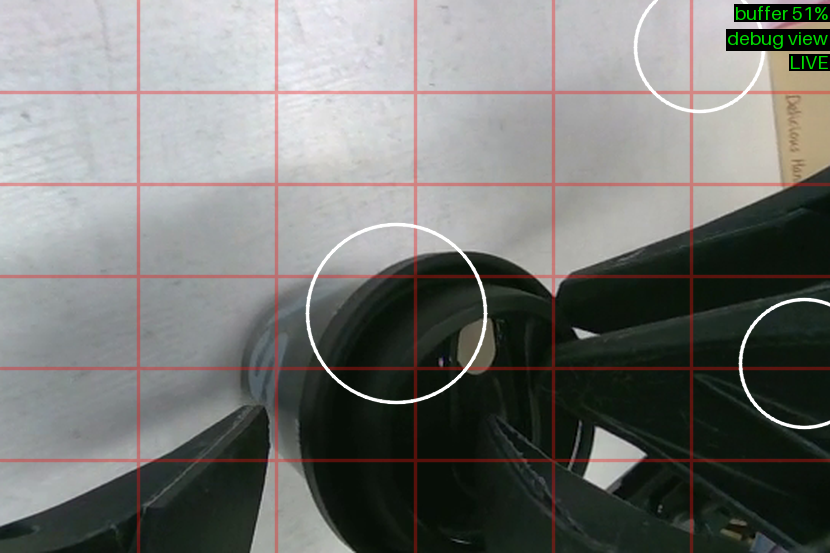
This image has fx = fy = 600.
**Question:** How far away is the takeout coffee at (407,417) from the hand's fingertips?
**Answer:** 12 millimetres.

